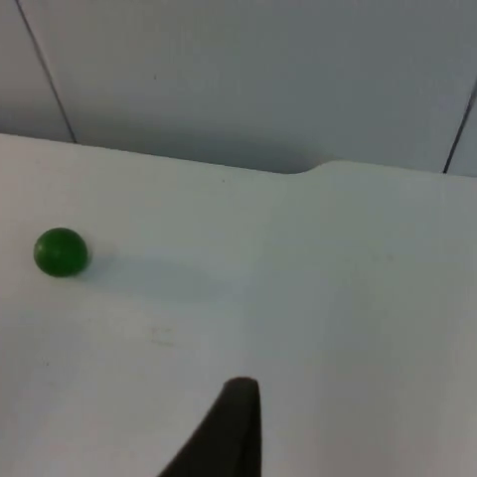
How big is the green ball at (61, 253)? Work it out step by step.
Actual size ~ 4.2 cm
Edge pixels: (61, 228), (61, 276)
Apparent size = 276 - 228 = 48 px
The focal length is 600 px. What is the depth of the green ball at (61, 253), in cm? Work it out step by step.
Depth = focal length * actual size / apparent size = 600 * 4.2 / 48 = 52.5 cm
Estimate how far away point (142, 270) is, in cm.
55.2
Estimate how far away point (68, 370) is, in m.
0.497
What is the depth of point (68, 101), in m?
0.622
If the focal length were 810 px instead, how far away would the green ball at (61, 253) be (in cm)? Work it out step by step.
Depth = focal length * actual size / apparent size = 810 * 4.2 / 48 = 70.9 cm
